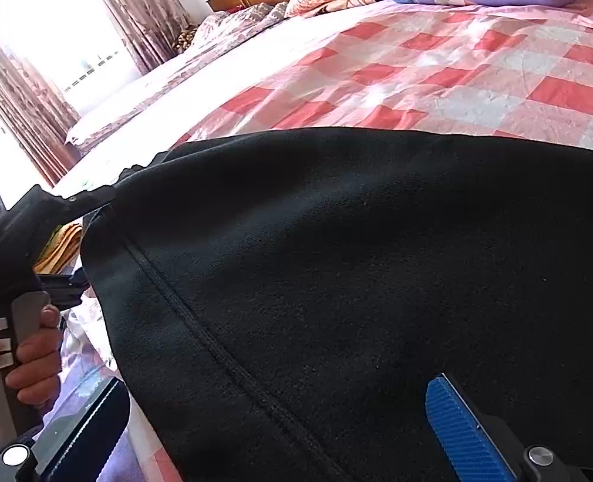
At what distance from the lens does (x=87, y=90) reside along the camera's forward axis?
328.7cm

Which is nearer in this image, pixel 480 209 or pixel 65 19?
pixel 480 209

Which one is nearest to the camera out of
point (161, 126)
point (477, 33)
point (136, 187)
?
point (136, 187)

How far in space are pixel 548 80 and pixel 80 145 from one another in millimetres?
2373

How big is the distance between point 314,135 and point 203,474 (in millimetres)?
215

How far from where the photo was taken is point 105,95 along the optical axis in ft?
11.196

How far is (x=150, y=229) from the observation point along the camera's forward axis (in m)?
0.263

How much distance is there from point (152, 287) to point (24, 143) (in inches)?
155.78

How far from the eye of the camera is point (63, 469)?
0.190 ft

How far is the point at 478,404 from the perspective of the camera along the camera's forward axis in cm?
10.7

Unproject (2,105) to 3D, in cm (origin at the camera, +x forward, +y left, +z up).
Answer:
(260.5, 294.6, 150.1)

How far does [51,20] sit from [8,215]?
422.2 cm

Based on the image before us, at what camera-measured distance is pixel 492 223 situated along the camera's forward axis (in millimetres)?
154

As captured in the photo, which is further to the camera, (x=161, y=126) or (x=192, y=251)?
(x=161, y=126)

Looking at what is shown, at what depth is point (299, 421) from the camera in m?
0.127

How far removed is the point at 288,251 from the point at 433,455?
0.402 feet

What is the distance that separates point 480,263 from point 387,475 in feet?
0.314

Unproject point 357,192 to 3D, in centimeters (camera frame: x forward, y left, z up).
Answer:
(19.1, -3.2, 2.6)

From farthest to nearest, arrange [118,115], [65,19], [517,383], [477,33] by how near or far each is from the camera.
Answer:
[65,19] → [118,115] → [477,33] → [517,383]

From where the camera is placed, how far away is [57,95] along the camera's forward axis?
298.3 centimetres

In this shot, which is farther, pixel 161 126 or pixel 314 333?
pixel 161 126

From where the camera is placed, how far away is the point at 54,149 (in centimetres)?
310.9

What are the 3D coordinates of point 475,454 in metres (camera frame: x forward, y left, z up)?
(0.070, -0.046, -0.051)
